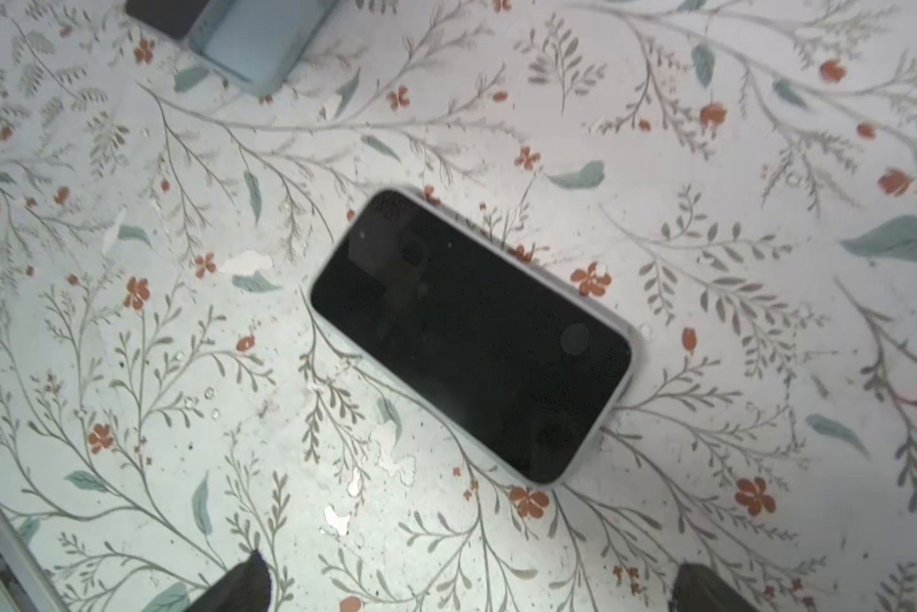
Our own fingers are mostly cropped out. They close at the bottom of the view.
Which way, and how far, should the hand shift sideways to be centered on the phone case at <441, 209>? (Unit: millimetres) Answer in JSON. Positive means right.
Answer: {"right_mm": -18}
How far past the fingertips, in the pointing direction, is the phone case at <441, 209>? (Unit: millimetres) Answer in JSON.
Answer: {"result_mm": 165}
